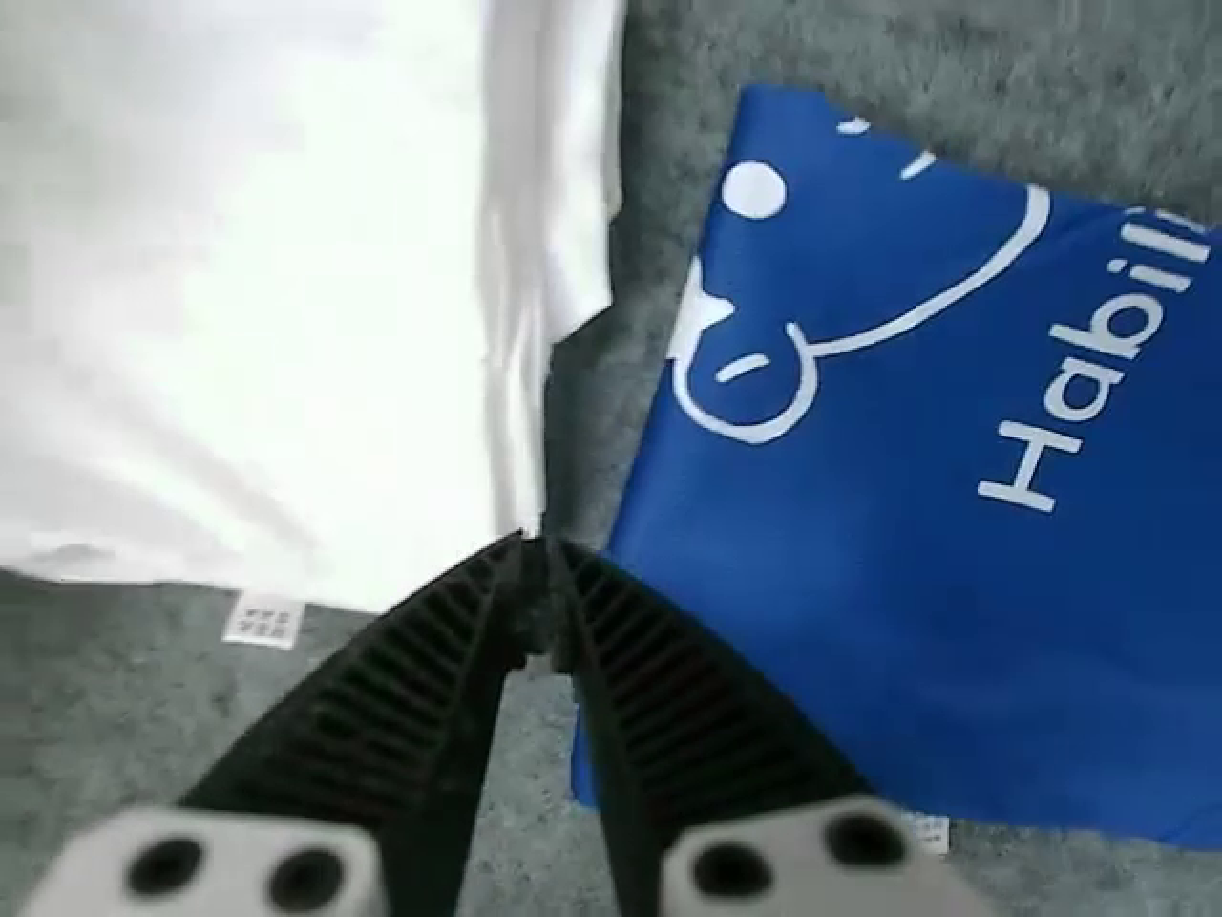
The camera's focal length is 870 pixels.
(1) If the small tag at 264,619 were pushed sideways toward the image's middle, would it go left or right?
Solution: right
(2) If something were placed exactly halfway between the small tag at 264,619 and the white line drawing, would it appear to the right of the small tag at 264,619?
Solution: yes
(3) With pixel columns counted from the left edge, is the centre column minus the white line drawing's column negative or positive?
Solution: negative
